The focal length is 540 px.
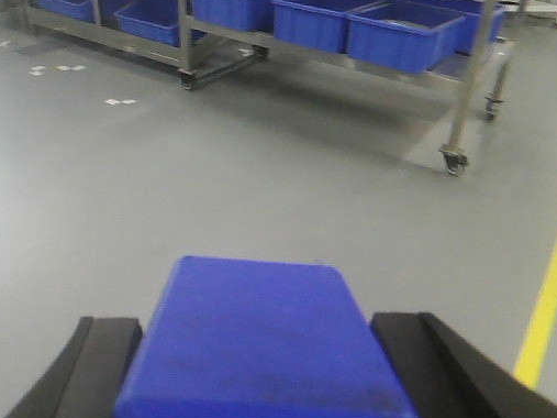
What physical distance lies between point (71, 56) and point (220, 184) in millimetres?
1648

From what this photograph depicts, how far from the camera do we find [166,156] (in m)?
2.216

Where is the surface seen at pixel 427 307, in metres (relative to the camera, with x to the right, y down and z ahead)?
(0.424, 0.280, 1.575)

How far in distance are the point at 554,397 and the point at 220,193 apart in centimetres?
121.2

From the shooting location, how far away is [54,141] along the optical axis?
2276mm

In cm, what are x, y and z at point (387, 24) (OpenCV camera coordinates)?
(41.0, -69.7, 207.8)

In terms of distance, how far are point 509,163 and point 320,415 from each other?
2.443 meters

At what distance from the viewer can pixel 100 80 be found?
9.336 ft

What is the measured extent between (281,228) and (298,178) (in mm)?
346

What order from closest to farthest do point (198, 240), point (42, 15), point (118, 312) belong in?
point (118, 312), point (198, 240), point (42, 15)

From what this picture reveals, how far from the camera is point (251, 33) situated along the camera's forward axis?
8.011 ft

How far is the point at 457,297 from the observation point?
1608 mm

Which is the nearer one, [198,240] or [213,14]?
[198,240]

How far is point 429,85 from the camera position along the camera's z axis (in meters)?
2.144

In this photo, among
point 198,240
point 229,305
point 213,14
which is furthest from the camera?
point 213,14

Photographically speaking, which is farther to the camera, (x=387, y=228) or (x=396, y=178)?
(x=396, y=178)

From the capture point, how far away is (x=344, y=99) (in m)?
2.819

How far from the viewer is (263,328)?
0.333ft

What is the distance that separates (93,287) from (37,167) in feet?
2.579

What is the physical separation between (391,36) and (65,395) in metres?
2.168

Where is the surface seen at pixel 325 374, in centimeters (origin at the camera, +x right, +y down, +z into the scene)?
(0.8, 2.7, 8.8)

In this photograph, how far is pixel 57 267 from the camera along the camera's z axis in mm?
1609

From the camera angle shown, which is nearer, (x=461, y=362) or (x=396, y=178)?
(x=461, y=362)
